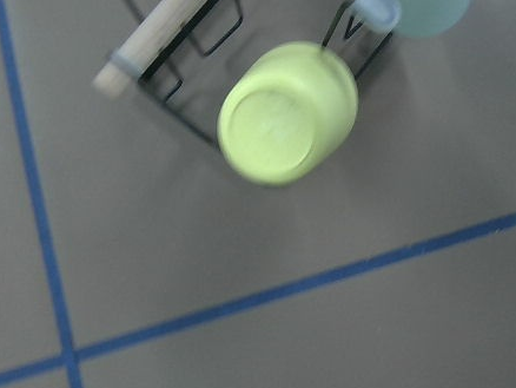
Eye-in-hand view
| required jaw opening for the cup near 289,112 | 6.4 cm. |
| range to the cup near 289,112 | 28.5 cm. |
